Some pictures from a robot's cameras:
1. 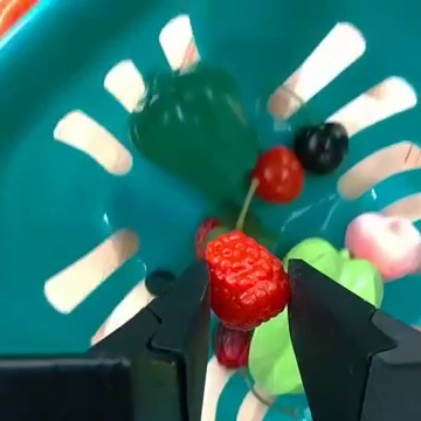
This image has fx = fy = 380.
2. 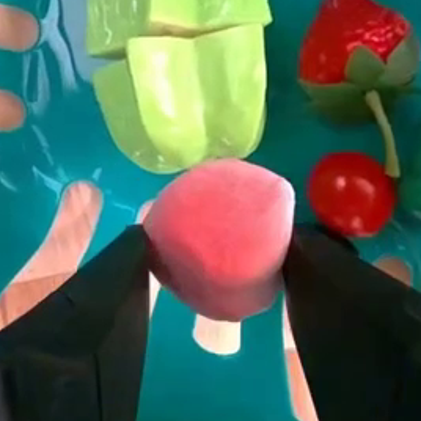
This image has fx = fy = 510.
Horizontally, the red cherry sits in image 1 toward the right.
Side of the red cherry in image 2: right.
